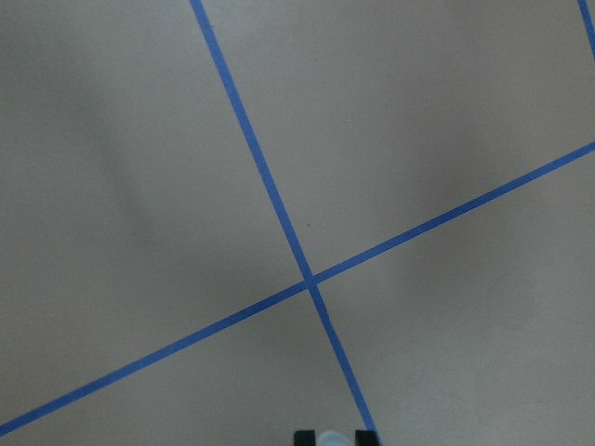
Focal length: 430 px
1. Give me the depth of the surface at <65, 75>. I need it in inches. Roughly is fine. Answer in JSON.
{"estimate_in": 15}
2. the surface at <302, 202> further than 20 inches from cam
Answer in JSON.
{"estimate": false}
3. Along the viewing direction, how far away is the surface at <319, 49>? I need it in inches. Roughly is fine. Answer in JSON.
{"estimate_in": 17}
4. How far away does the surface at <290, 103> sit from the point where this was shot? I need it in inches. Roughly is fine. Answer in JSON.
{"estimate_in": 17}
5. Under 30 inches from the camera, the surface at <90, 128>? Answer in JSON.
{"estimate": true}
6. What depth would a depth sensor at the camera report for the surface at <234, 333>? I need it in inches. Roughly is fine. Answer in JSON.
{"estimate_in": 17}
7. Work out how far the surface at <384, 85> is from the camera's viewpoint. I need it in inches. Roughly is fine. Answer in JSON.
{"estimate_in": 17}
